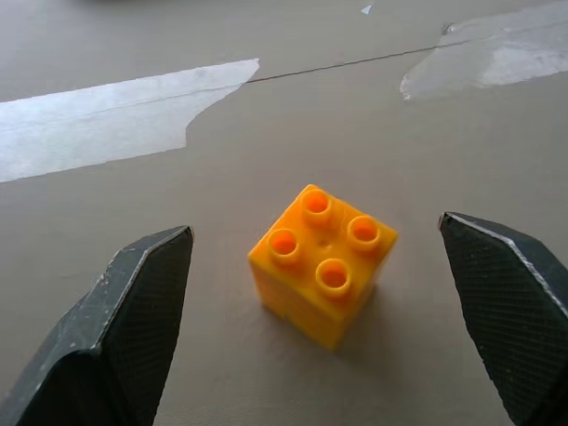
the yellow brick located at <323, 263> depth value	98 mm
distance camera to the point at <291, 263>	101 mm
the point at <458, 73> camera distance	197 mm
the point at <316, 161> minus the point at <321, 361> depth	49 mm
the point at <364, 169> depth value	161 mm
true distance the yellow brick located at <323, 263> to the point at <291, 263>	9 mm
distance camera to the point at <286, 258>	99 mm
